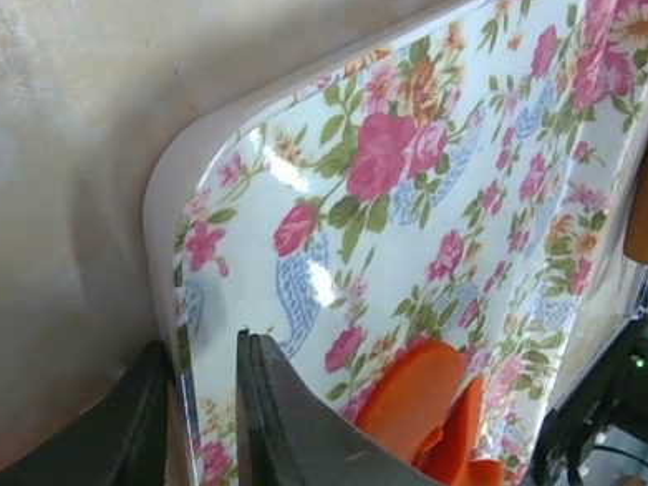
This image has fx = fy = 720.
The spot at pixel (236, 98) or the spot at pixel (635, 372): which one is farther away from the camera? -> spot at pixel (635, 372)
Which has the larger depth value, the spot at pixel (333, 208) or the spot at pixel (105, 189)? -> spot at pixel (333, 208)
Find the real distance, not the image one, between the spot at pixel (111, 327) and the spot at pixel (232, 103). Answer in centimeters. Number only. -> 4.8
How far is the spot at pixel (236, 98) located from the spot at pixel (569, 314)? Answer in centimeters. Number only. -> 24.8
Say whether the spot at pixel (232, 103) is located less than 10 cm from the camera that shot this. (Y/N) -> N
